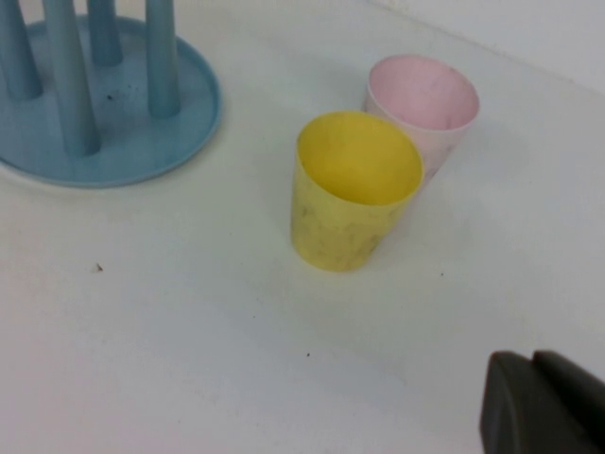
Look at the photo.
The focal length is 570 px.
How far is the yellow cup from me, looking through this camera? If something is missing from the image, reply "can't see it".
390 mm
What's the 3D distance the spot at x=214, y=432 to the spot at x=490, y=108?
379 mm
The spot at x=284, y=270 — depth?
378 mm
